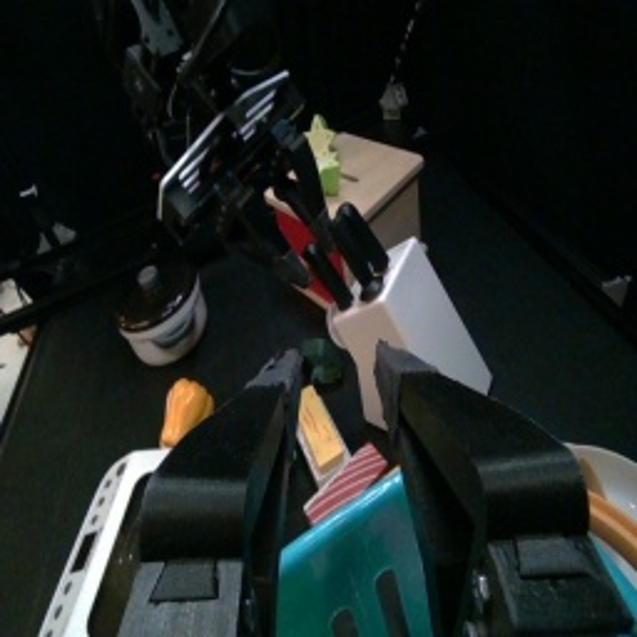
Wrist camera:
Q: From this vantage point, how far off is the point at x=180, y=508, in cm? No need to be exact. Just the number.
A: 7
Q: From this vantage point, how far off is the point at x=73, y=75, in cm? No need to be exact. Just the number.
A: 65
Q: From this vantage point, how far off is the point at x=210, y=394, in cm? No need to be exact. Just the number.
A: 45
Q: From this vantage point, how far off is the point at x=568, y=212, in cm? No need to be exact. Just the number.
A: 45
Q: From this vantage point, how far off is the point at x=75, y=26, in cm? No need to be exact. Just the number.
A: 62
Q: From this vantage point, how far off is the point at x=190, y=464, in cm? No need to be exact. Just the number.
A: 8
